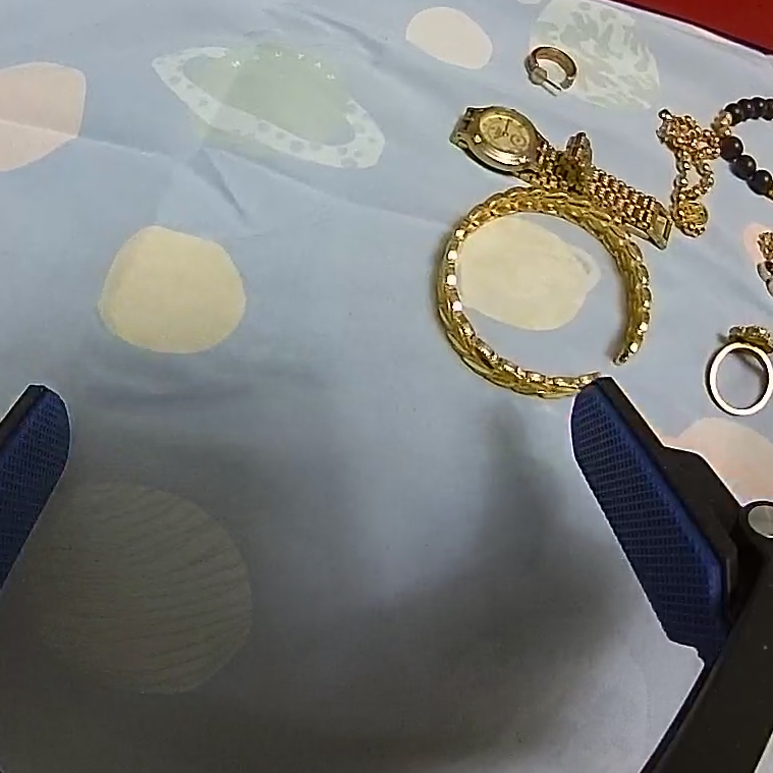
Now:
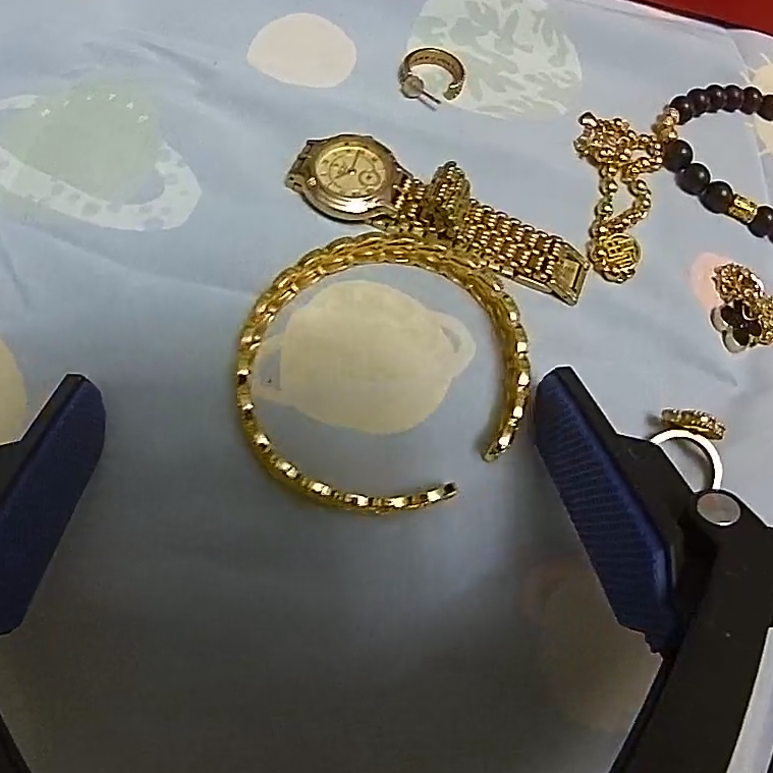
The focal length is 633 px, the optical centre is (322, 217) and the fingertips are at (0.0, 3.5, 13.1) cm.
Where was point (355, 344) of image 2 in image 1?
[515, 263]
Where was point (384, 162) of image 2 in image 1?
[527, 130]
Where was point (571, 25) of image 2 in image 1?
[651, 40]
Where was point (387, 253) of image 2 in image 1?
[534, 199]
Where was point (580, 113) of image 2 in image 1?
[659, 109]
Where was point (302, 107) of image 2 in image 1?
[455, 82]
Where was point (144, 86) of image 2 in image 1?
[325, 50]
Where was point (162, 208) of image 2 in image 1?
[355, 151]
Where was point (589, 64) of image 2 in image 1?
[664, 72]
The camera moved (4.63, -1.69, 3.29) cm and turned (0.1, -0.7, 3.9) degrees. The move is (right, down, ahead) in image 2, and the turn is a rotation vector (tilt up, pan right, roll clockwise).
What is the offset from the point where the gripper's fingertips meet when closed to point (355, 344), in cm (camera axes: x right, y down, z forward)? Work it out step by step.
In image 1: (515, 263)
Lens distortion: small
Without the rotation = (515, 263) rotated by (-0.1, 0.7, -3.9) degrees = (526, 251)
Parallax in x = 526 - 355 = 171 px
Pixels from centre = 526 - 322 = 204 px
Depth = (focal length * move right - pixels from centre * move ahead) / parallax = (633 * 4.63 - 204 * 3.29) / 171 = (2930.79 - 671.16) / 171 = 2259.63 / 171 = 13.2 cm
Right of the camera = (x - centre x) * depth / focal length = (355 - 322) * 13.2 / 633 = 0.7 cm
Down from the camera = (y - centre y) * depth / focal length = (344 - 217) * 13.2 / 633 = 2.6 cm
From the fingertips = (right, down, depth) - fingertips = (0.7, 2.6, 13.2) - (0.0, 3.5, 13.1) = (0.7, -0.9, 0.1) cm
If I closed now, would that point be between the fingertips? yes
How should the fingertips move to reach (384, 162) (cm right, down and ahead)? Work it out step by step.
In image 1: (527, 130)
Lens distortion: small
Without the rotation = (527, 130) rotated by (-0.1, 0.7, -3.9) degrees = (529, 117)
Parallax in x = 529 - 384 = 145 px
Pixels from centre = 529 - 322 = 207 px
Depth = (focal length * move right - pixels from centre * move ahead) / parallax = (633 * 4.63 - 207 * 3.29) / 145 = (2930.79 - 681.03) / 145 = 2249.76 / 145 = 15.5 cm
Right of the camera = (x - centre x) * depth / focal length = (384 - 322) * 15.5 / 633 = 1.5 cm
Down from the camera = (y - centre y) * depth / focal length = (162 - 217) * 15.5 / 633 = -1.3 cm
From the fingertips = (right, down, depth) - fingertips = (1.5, -1.3, 15.5) - (0.0, 3.5, 13.1) = (1.5, -4.8, 2.4) cm
If I closed now, would that point be between the fingertips? no
